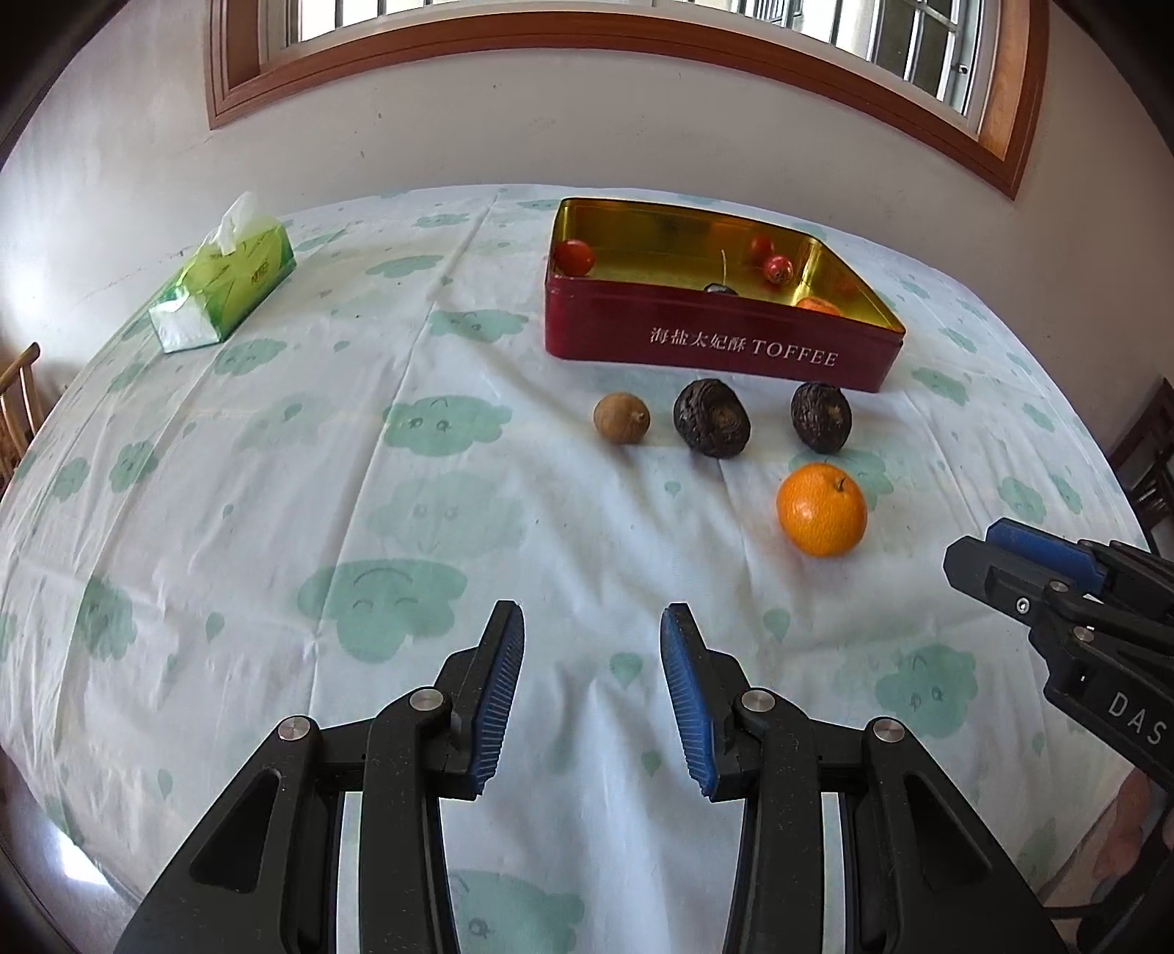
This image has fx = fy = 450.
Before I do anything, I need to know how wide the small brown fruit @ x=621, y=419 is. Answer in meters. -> 0.026 m
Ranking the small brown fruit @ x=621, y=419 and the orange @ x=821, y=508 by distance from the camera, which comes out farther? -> the small brown fruit
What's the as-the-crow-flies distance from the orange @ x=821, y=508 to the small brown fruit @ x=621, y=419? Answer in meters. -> 0.094 m
